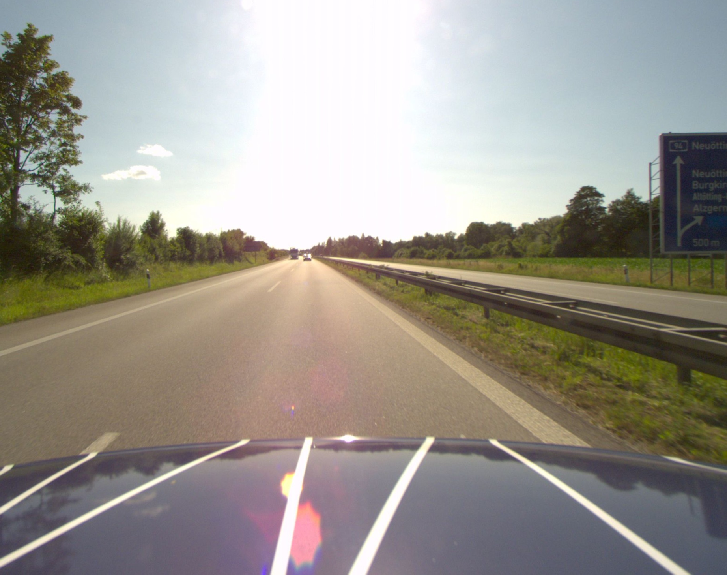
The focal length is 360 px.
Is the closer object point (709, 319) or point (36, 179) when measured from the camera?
point (709, 319)

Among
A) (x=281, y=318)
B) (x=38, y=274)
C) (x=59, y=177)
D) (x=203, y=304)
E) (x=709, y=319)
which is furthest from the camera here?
(x=59, y=177)

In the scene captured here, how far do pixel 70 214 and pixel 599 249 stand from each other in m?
96.3

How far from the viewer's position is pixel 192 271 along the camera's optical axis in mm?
30986

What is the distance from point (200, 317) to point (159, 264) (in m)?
21.1

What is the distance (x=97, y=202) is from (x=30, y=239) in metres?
7.79

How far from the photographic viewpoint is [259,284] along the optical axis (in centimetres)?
1906

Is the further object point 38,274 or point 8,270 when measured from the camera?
point 38,274

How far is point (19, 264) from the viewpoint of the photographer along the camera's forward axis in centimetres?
1293

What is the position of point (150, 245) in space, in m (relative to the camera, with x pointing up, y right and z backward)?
(3.25, -17.08, -25.90)

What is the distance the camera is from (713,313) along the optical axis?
11.5 meters

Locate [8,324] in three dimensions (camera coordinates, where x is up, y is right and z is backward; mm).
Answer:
(-1044, -9895, -8599)

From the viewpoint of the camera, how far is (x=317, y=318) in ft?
30.1

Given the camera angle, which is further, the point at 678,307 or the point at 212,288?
the point at 212,288

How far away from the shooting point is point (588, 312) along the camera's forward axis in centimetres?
1080

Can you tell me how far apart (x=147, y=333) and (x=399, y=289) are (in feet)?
32.1

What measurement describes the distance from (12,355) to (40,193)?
14.6 metres

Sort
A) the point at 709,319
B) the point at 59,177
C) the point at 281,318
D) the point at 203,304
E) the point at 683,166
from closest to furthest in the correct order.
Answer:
1. the point at 281,318
2. the point at 709,319
3. the point at 203,304
4. the point at 59,177
5. the point at 683,166

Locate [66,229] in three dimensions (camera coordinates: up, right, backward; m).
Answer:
(3.08, -16.26, -16.98)

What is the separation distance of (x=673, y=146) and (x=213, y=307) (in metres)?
22.1

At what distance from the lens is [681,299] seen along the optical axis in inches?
586

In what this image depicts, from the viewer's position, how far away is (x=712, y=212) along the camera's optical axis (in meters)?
19.9

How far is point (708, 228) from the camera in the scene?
19.9 m
